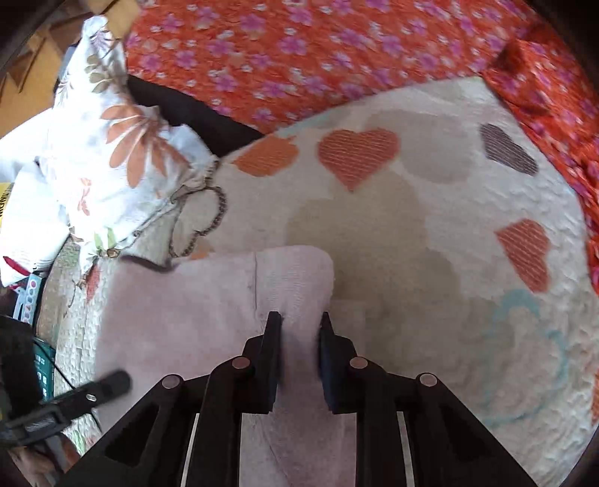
Tell me the distance between the spot at pixel (375, 101) and the spot at pixel (118, 145). Report lengths in m. Best guess: 0.36 m.
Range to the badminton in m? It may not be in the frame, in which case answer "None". None
Find a white floral garment. Give the pixel, then the depth in m. It may not be in the frame, in which case answer "None". (112, 150), 0.23 m
